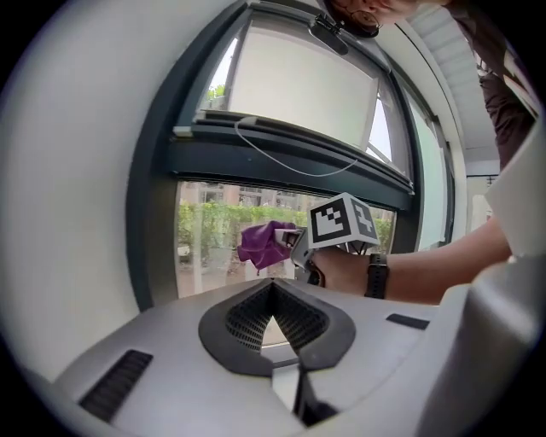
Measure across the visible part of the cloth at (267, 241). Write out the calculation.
Actual span ≈ 9.4 cm
Edge pixels: (262, 225), (274, 263)
Span in pixels = sqrt((274 - 262)^2 + (263 - 225)^2) = 40 px
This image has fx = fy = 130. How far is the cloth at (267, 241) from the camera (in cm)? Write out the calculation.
Depth = focal length * actual span / span in pixels = 130 * 9.4 / 40 = 30.6 cm
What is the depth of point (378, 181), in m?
0.323
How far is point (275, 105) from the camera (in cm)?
45.4
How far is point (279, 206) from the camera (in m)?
0.355
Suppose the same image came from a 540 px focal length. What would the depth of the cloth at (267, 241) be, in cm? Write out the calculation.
Depth = focal length * actual span / span in pixels = 540 * 9.4 / 40 = 126.9 cm
